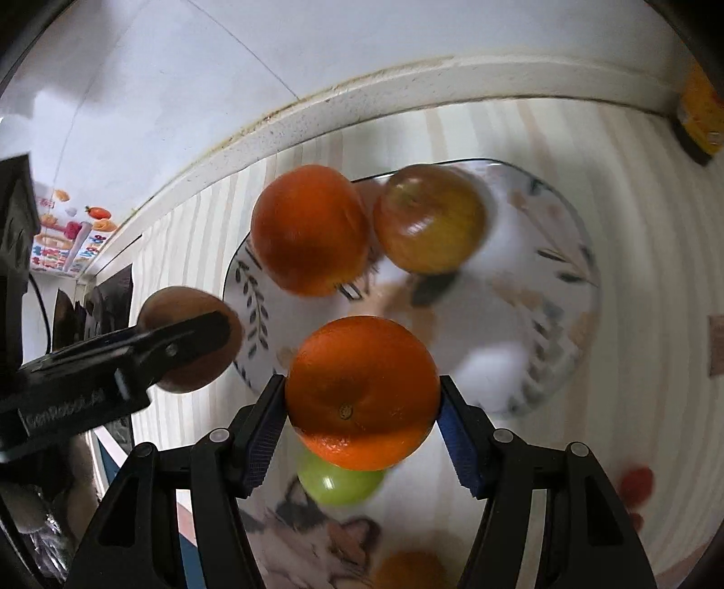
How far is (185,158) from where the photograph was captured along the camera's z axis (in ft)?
0.870

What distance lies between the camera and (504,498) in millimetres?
44

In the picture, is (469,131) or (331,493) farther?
(469,131)

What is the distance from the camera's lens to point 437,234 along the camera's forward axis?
0.128m

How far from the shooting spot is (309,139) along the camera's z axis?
25.5 centimetres

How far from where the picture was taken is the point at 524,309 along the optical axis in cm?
14.9

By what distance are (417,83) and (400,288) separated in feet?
0.580

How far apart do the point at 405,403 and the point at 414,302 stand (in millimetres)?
100

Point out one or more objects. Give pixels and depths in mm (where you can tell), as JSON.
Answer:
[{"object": "orange", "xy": [362, 392], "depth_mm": 89}, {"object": "red-yellow apple", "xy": [430, 218], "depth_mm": 127}, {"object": "striped cloth", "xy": [656, 317]}, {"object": "green fruit", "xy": [340, 483], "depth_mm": 141}]

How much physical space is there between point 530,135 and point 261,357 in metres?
0.284

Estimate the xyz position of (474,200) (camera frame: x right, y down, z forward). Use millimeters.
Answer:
(57, -54, 126)

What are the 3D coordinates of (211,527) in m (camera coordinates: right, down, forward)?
(-0.029, 0.043, 0.037)

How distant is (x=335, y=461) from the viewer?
9.8 centimetres

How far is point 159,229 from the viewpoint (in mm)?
372

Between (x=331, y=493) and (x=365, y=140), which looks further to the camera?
(x=365, y=140)

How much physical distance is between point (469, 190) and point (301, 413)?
0.128 meters

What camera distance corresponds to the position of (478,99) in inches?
7.12

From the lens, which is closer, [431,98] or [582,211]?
[582,211]
